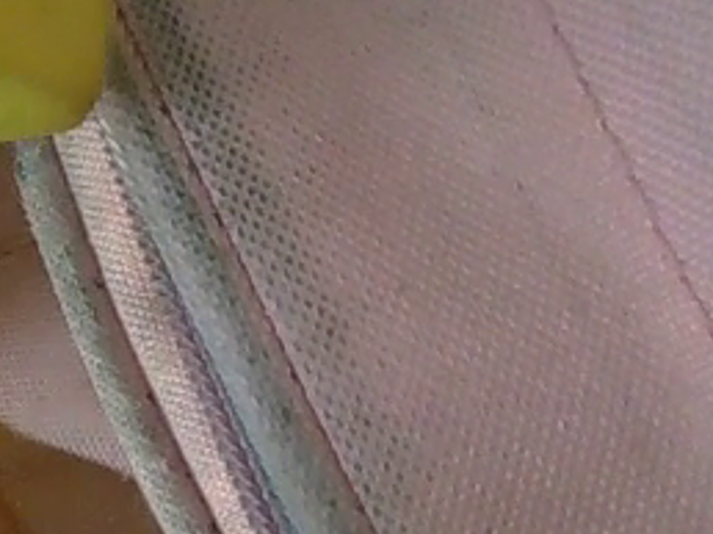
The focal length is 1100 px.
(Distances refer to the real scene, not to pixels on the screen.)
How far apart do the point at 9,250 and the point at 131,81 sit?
0.124 ft

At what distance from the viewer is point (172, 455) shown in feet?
0.316

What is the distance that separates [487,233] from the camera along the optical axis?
86 millimetres

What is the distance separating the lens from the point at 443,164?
88 millimetres

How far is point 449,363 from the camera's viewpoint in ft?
0.278

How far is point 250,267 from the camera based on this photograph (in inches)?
3.52

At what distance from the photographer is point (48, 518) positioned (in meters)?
0.117

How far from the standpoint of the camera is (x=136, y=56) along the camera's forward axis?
0.095m

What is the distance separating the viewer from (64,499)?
117 mm

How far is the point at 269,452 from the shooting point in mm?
87

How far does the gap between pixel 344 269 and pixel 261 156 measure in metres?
0.012

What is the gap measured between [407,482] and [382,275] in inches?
0.65

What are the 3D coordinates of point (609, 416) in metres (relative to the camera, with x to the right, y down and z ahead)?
(0.019, 0.011, 0.082)

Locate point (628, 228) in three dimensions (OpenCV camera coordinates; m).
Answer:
(0.020, -0.003, 0.083)

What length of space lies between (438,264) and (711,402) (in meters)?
0.023

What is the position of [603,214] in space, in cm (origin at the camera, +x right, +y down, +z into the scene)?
(1.8, -0.4, 8.4)
